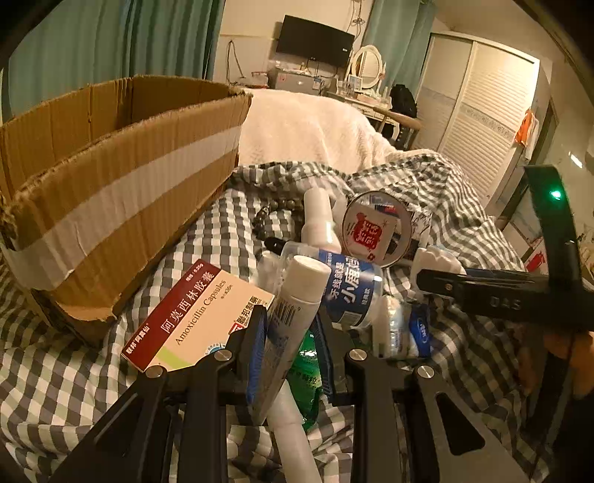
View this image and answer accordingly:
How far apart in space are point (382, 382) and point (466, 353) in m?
0.18

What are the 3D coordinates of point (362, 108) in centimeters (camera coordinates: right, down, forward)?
(67.6, -132.1, 169.2)

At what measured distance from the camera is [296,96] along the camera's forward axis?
0.54 meters

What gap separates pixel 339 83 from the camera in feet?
5.62

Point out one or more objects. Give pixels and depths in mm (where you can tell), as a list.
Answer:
- amoxicillin box (193, 316): 146 mm
- bead bracelet (268, 209)
- open cardboard box (111, 178): 86 mm
- green packet (304, 375): 145 mm
- white tube (293, 316): 100 mm
- blue-labelled plastic bottle (345, 286): 172 mm

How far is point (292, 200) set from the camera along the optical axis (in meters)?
0.30

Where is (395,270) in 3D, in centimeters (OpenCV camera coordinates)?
(12.8, 1.9, 25.3)

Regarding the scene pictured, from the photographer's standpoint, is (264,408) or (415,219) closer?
(264,408)

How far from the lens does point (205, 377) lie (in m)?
0.06

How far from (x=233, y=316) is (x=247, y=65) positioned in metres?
2.28

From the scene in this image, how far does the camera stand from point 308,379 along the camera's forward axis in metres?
0.14

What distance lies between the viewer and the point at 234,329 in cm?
14.6

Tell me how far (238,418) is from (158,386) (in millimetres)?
103

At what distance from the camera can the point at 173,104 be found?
23.7 cm

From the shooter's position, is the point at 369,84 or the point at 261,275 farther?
the point at 369,84

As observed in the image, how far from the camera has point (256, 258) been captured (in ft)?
0.77

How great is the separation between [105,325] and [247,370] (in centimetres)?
14.2

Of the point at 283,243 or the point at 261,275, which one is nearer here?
the point at 261,275
